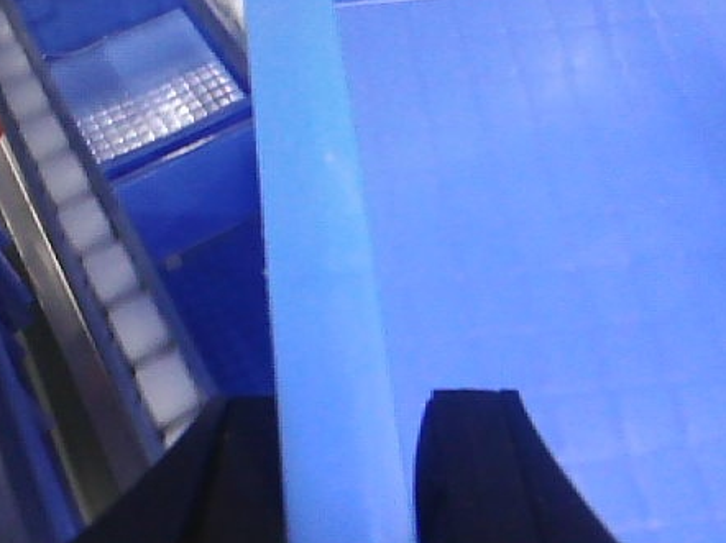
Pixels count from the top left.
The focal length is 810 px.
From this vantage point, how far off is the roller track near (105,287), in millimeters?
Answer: 431 mm
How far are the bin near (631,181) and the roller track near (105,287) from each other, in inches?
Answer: 10.7 in
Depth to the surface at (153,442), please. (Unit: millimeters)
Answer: 396 mm
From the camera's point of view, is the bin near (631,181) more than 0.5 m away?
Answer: nope
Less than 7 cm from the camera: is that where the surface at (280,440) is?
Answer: nope
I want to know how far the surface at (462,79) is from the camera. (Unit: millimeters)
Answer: 320 mm
